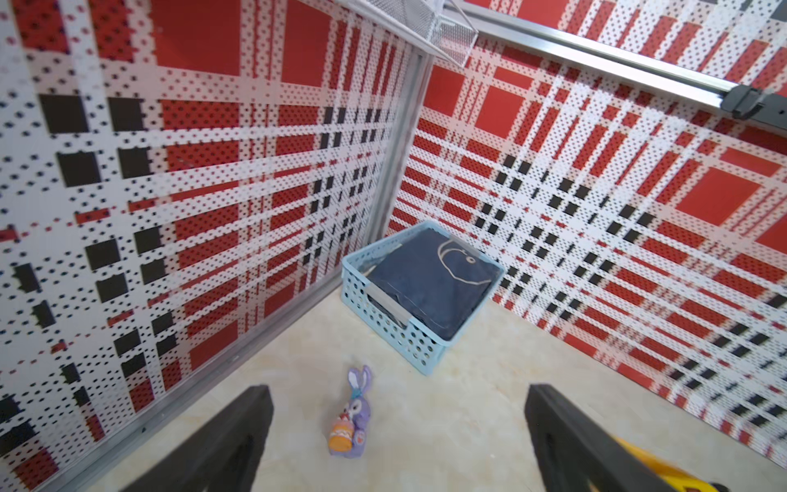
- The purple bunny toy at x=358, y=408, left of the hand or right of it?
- left
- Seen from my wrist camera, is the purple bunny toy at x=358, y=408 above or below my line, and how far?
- down 0.210 metres
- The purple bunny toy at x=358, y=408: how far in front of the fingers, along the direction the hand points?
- 0.138 metres
